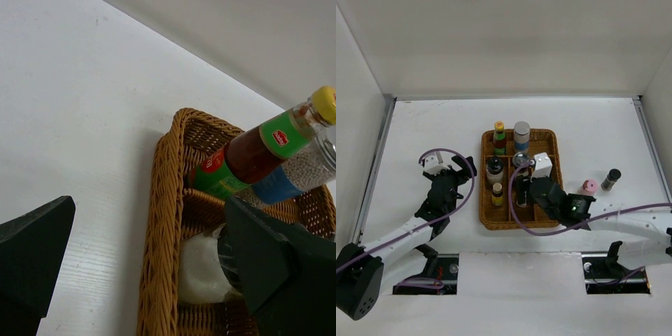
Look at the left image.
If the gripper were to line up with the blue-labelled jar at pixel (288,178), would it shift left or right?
Right

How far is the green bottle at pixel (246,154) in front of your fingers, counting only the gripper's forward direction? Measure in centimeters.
10.1 cm

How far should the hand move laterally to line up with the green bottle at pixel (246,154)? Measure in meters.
0.093 m to the right

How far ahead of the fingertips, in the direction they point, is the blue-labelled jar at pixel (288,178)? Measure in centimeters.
11.1 cm

